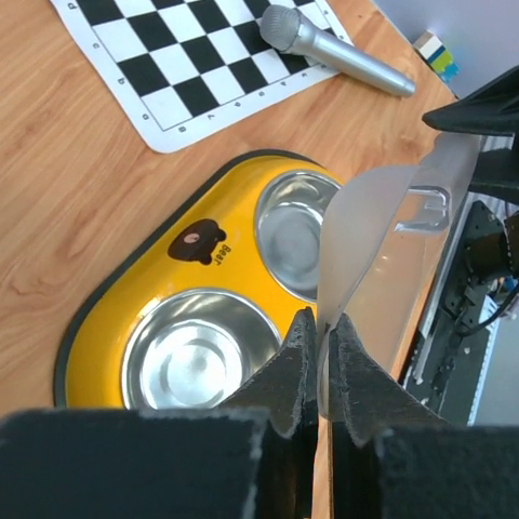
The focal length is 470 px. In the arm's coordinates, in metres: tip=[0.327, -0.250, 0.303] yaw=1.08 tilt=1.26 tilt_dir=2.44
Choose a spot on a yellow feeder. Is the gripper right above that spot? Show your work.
Yellow feeder: at (177, 327)
Where the gripper would land: (140, 371)
Error right in the image ≈ 0.030 m
Error up in the image ≈ 0.040 m
Image right, in the arm's axes = (cos(yaw), sin(yaw)) = (cos(1.08), sin(1.08)) = (0.471, 0.882)
Image up, in the arm's axes = (-sin(yaw), cos(yaw)) = (-0.882, 0.471)
Move = error right · image right + error up · image up = 0.030 · (0.471, 0.882) + 0.040 · (-0.882, 0.471) = (-0.021, 0.045) m
Goal = tip + move = (0.327, -0.250) + (-0.021, 0.045) = (0.306, -0.205) m
Distance to move = √((-0.021)² + 0.045²) = 0.050 m
Lined up (within 0.02 m)? 0.050 ≥ 0.02, so no
